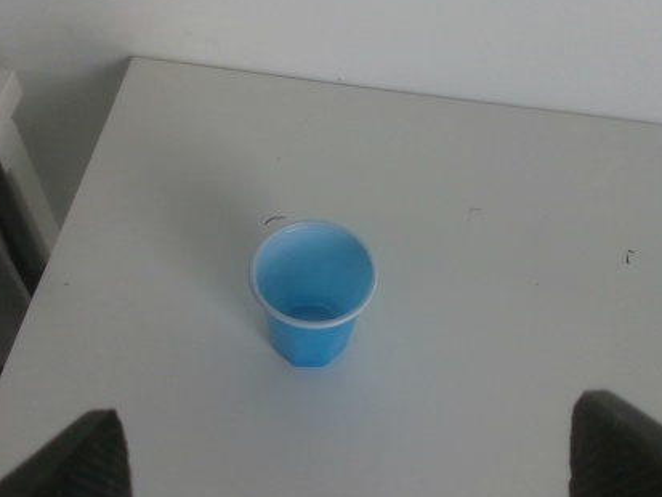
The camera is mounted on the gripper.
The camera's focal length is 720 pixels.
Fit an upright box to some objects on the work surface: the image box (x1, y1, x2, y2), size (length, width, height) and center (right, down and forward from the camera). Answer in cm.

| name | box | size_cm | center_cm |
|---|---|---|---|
| blue plastic cup | [250, 221, 377, 367] | [6.8, 6.7, 8.0] | [-1.5, 3.7, 43.9] |

